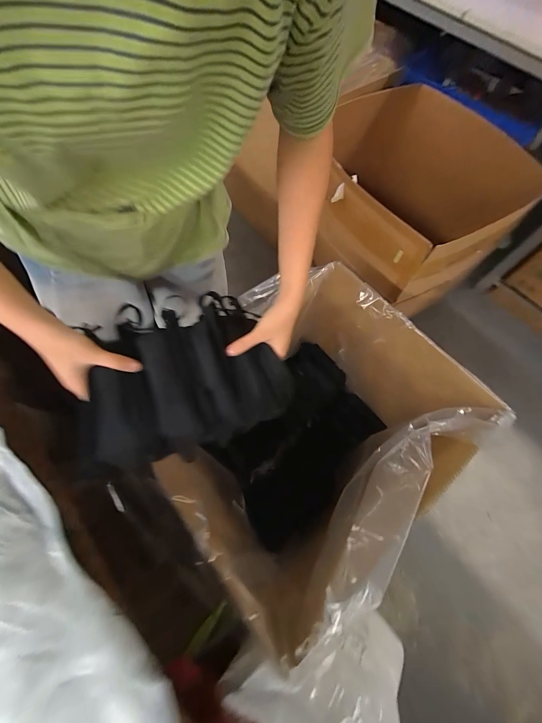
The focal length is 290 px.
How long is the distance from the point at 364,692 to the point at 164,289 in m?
0.959

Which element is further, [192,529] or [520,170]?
[520,170]

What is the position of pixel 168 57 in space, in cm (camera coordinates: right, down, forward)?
(-6.9, -20.6, 19.8)

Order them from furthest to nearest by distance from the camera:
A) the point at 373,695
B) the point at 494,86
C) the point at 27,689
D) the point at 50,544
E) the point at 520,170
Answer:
the point at 494,86, the point at 520,170, the point at 373,695, the point at 50,544, the point at 27,689

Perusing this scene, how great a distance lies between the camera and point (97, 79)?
19.8cm

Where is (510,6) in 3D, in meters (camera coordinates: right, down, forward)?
(0.973, -1.442, 1.182)

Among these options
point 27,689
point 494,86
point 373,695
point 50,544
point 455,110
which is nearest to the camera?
point 27,689

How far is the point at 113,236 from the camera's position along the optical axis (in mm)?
403

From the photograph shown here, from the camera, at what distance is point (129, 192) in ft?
1.079

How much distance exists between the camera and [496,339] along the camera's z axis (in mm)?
1354

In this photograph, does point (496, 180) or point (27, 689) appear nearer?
point (27, 689)

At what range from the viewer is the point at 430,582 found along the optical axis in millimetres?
1089

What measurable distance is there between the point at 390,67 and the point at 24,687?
1635mm

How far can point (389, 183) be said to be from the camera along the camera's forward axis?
1.158 metres

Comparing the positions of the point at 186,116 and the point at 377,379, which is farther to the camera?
the point at 377,379

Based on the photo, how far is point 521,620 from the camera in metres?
0.949

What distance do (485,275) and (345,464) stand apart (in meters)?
1.084

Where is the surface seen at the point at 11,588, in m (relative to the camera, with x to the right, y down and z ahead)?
(-0.243, 0.212, 0.272)

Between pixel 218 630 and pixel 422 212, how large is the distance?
1.534 m

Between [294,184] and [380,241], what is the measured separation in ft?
1.806

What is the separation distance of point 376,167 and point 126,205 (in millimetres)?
1159

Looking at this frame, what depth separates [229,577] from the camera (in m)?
0.470

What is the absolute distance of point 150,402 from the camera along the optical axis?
1.180 ft
